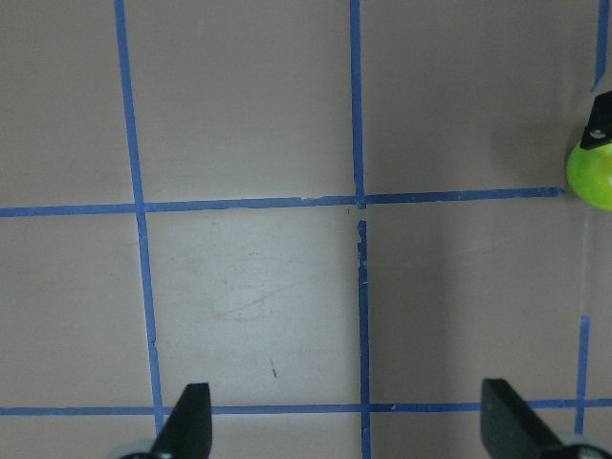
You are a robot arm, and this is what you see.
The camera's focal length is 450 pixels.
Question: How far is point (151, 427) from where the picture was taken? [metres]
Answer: 0.536 m

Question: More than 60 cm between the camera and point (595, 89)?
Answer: no

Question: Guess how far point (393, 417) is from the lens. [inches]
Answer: 20.6 in

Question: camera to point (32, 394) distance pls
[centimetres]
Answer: 53.3 cm

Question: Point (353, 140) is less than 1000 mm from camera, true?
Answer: yes

